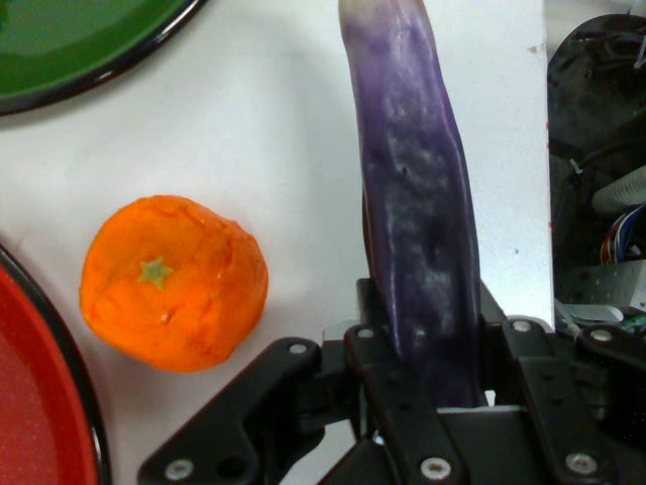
[request] What depth would a depth sensor at the camera report for the aubergine at (414, 231)? Round it. Tell me briefly.
[reply] 16 centimeters.
[request] What depth would a depth sensor at the camera report for the spot at pixel (97, 58)? Round it. Tell me briefly.
[reply] About 22 centimeters from the camera.
[request] Find the depth of the spot at pixel (119, 108). Round it. Tell me briefly.
[reply] Roughly 24 centimeters from the viewpoint.
[request] What is the distance between the camera and the spot at pixel (67, 180)? Round it. Tell me briefly.
[reply] Looks like 24 centimeters.
[request] Distance of the spot at pixel (26, 341) from camera < 50 centimeters? Answer yes or no.
[reply] Yes
[request] Could you estimate how far the spot at pixel (296, 104) is from the camera? Round it. Tell me briefly.
[reply] Depth: 24 centimeters.
[request] How much distance separates the camera from the spot at pixel (47, 237)? Round it. Tell me briefly.
[reply] The spot at pixel (47, 237) sits about 24 centimeters away.
[request] Tell me how far into the scene the spot at pixel (333, 18) sits, measured from the camera. Round it. Tell me briefly.
[reply] The camera is 25 centimeters from the spot at pixel (333, 18).
